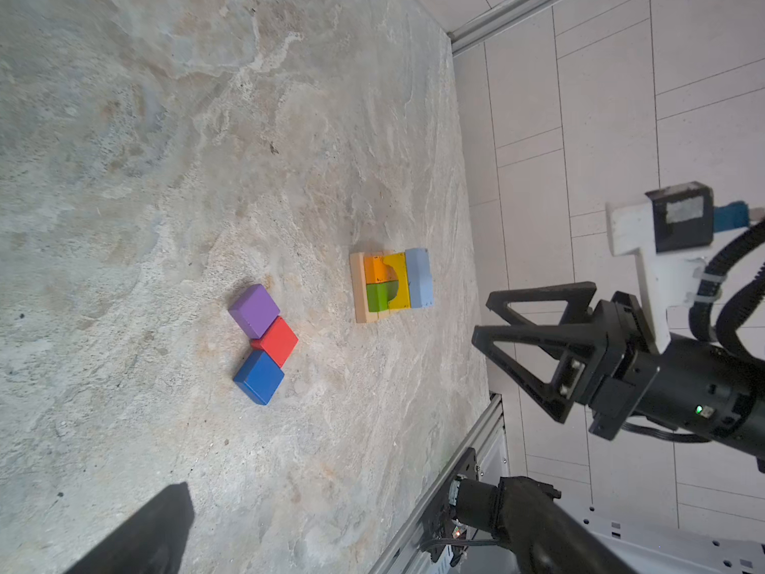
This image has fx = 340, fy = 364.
### What advance is still needed to bring the fingertips level with the tower at column 393, row 285? Use mm.
292 millimeters.

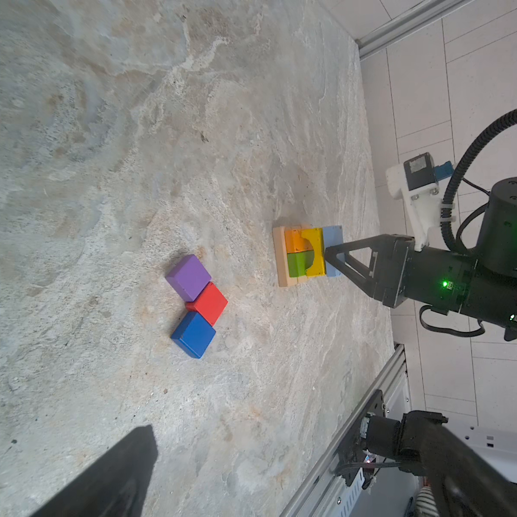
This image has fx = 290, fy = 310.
### What advance is still needed to bring the fingertips level with the yellow wood block at column 319, row 263? Use mm.
284 millimeters.

